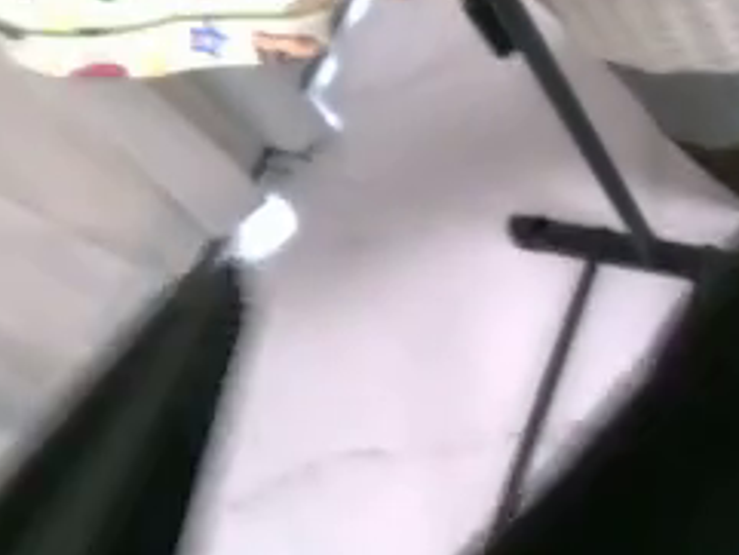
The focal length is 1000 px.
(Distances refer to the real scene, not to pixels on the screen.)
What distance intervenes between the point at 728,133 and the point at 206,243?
2.750 feet

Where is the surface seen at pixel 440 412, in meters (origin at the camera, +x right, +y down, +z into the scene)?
(0.097, 0.180, 1.321)

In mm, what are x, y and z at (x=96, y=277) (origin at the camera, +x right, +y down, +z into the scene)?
(-372, 2, 1465)

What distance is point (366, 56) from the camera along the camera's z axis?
1672 mm

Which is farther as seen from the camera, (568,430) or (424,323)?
(424,323)

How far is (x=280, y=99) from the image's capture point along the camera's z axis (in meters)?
1.57

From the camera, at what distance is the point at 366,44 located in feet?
5.51

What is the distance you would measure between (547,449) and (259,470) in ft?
1.43

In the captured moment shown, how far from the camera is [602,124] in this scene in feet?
4.51

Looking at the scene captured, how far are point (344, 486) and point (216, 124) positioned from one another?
0.57 m

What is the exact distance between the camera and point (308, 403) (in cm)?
143.5

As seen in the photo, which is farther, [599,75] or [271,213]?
[271,213]

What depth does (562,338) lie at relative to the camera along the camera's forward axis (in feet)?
4.18

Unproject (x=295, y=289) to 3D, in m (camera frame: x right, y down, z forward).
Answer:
(-0.104, 0.020, 1.539)

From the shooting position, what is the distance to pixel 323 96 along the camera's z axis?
167.5 centimetres

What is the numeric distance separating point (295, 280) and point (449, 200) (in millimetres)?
268

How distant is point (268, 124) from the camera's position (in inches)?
62.36

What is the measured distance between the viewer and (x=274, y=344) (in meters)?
1.51

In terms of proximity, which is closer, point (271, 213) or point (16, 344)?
point (16, 344)

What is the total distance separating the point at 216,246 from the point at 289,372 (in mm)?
245

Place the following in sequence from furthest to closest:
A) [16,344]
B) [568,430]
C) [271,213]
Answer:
[271,213], [16,344], [568,430]

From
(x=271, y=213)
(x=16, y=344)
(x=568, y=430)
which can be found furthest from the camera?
(x=271, y=213)

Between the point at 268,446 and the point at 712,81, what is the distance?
808mm
